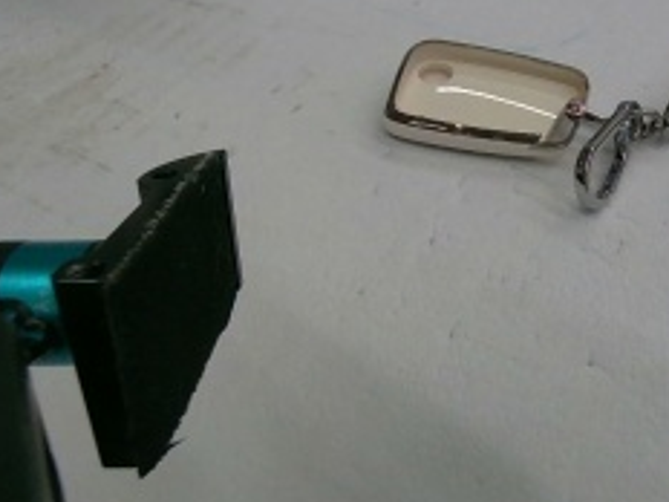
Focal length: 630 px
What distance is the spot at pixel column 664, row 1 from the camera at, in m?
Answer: Around 0.264 m.
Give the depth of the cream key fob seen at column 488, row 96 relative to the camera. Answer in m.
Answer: Around 0.211 m.
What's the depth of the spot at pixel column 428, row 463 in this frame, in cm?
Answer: Around 15.0 cm.
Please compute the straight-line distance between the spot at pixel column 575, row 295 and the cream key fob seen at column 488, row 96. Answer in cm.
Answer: Around 7.8 cm.
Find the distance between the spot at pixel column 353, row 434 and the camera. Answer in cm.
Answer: Around 15.6 cm.
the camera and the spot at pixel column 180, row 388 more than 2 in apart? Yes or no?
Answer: Yes.
